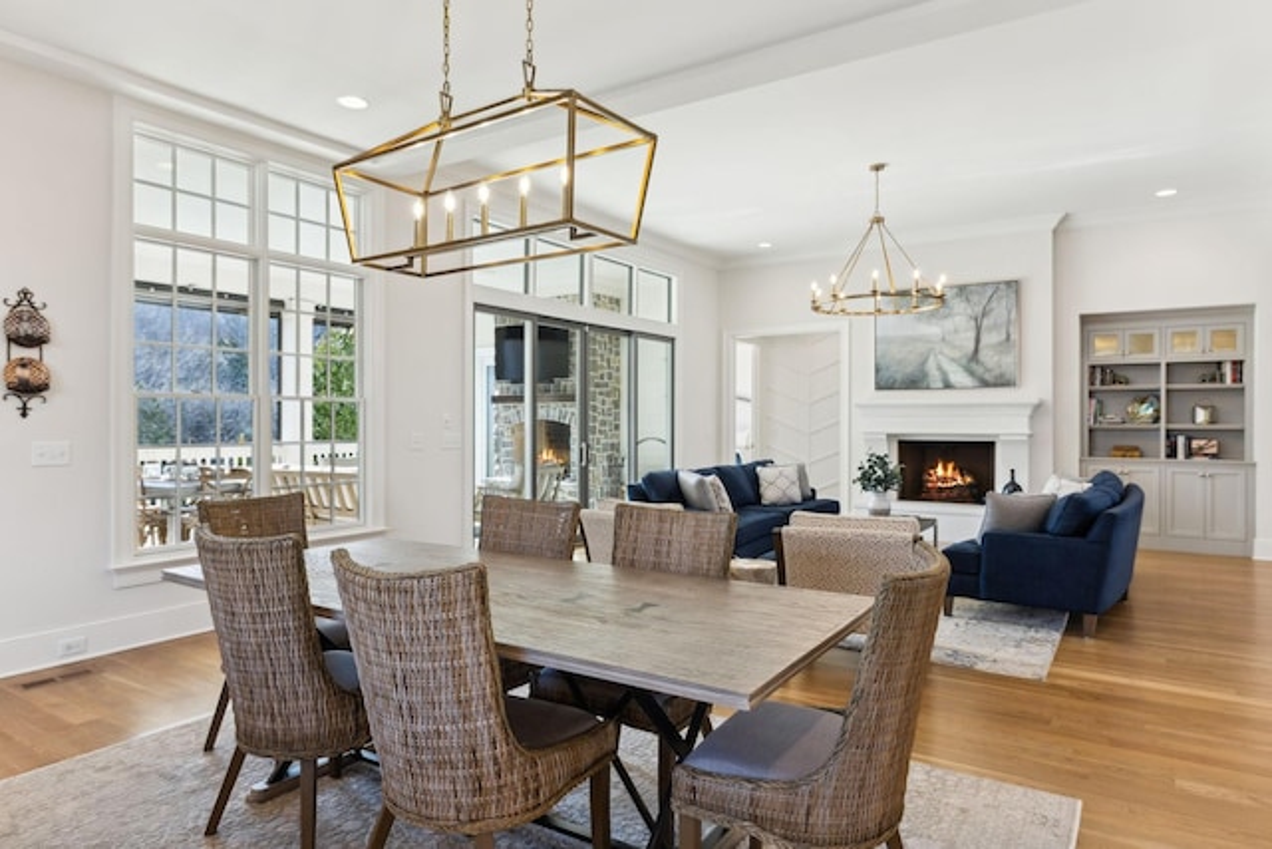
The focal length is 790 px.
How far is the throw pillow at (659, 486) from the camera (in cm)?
603.5
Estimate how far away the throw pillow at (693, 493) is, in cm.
594.5
